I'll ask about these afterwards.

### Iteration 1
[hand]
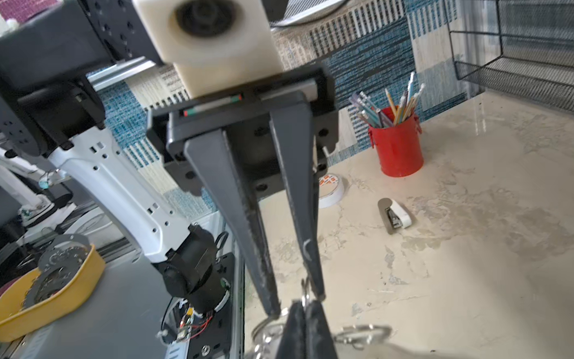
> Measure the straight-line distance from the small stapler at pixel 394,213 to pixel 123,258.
about 28.7 inches

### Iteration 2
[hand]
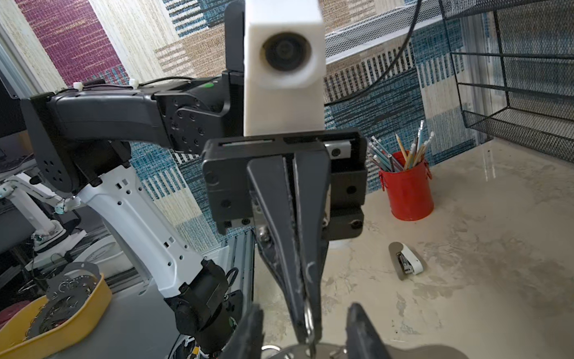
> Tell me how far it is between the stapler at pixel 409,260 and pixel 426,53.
about 20.0 inches
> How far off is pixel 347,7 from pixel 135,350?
about 32.9 inches
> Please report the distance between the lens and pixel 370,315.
about 17.8 inches
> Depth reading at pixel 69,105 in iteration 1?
about 14.0 inches
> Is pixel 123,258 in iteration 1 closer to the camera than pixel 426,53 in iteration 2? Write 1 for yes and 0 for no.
0
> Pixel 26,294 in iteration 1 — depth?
about 29.7 inches
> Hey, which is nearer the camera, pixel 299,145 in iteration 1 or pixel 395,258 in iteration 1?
pixel 299,145 in iteration 1
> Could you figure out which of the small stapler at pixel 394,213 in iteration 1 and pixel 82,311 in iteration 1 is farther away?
pixel 82,311 in iteration 1
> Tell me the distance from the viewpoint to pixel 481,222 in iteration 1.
about 16.4 inches
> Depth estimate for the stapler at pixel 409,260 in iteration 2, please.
about 18.8 inches
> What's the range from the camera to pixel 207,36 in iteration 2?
about 24.6 inches
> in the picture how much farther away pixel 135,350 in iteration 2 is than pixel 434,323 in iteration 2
about 8.3 inches
